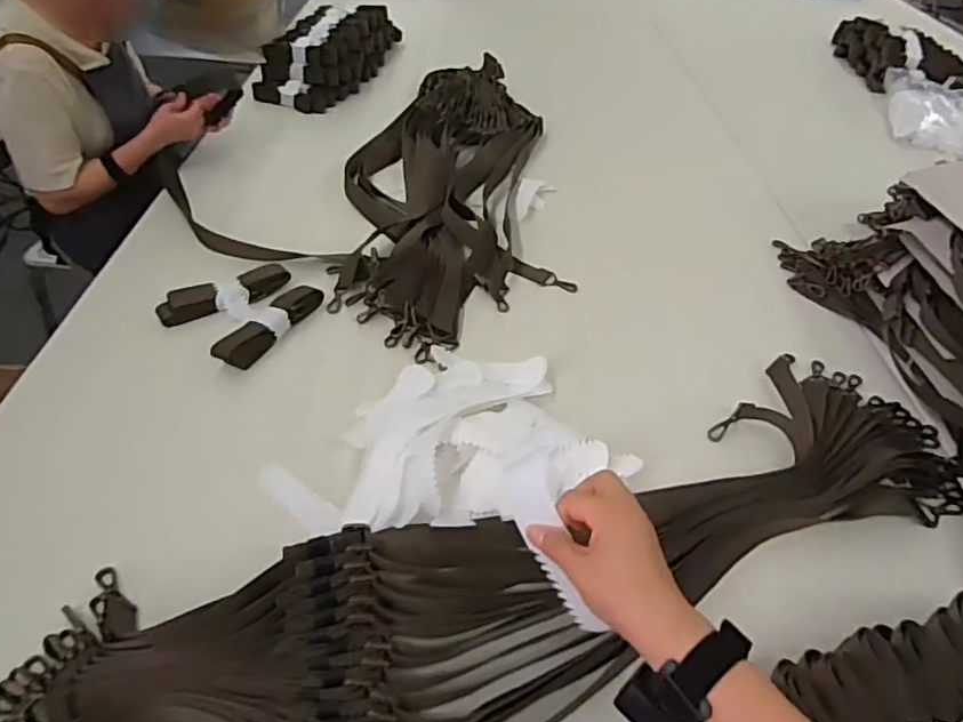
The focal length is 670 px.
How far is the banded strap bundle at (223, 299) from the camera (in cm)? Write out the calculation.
Endpoints: (156, 315), (291, 277)
Actual size ≈ 21.6 cm
Apparent size = √((291 - 156)² + (315 - 277)²) = 140 px
Depth = focal length × actual size / apparent size = 670 × 21.6 / 140 = 103.4 cm
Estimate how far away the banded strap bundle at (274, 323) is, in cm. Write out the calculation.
Endpoints: (223, 363), (313, 287)
Actual size ≈ 17.6 cm
Apparent size = √((313 - 223)² + (363 - 287)²) = 118 px
Depth = focal length × actual size / apparent size = 670 × 17.6 / 118 = 99.9 cm
